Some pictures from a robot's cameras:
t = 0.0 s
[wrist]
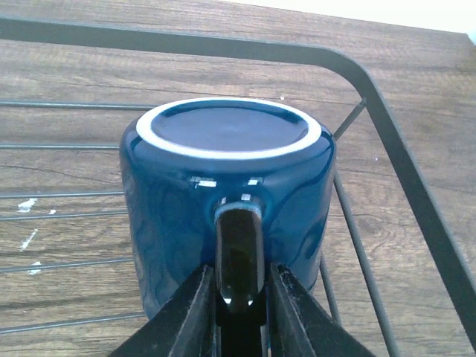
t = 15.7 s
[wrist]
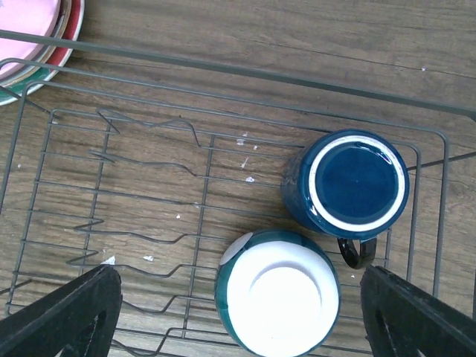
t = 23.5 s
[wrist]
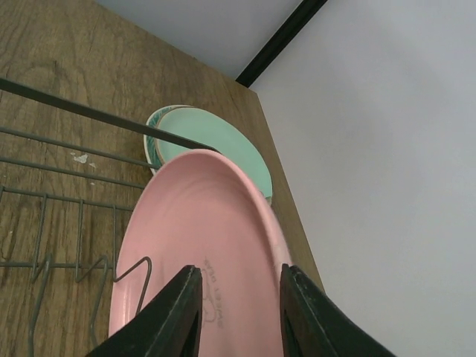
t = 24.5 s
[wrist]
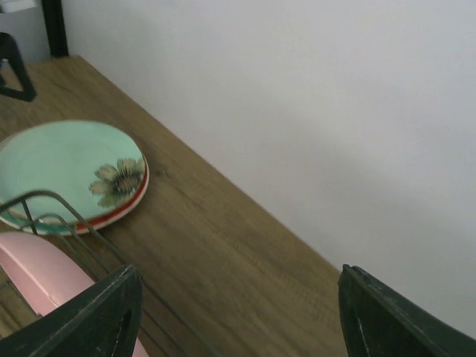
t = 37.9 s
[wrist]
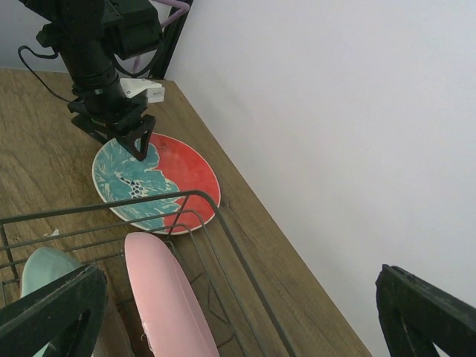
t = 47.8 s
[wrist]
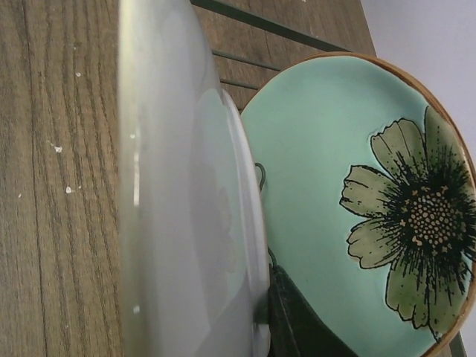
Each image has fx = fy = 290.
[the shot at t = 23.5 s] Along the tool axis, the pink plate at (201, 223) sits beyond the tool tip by 4 inches.
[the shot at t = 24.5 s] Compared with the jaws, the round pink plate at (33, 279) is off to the left.
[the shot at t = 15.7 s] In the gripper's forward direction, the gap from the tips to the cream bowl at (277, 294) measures 4 inches.
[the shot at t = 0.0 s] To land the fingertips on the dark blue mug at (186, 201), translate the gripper 1 inch to the left, 1 inch up and 0 inches forward.
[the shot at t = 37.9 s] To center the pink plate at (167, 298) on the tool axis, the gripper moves 2 inches to the left and 4 inches down.
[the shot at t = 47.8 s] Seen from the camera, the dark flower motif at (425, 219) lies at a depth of 5 inches.
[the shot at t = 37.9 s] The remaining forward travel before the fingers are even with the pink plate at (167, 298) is 3 inches.
